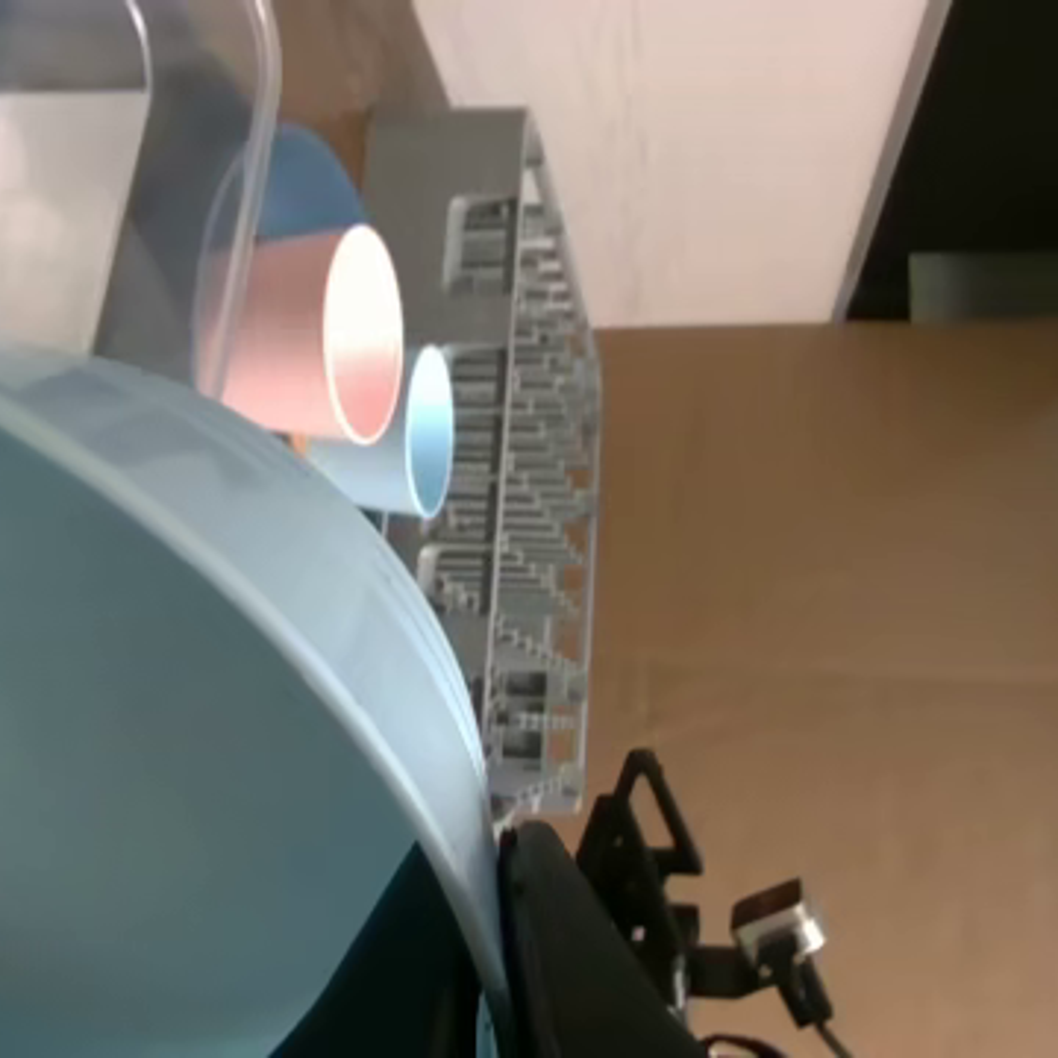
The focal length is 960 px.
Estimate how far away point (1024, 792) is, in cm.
101.4
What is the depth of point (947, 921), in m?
1.004
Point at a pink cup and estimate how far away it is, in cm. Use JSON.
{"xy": [315, 351], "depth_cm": 31.0}
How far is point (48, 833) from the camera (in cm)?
13.9
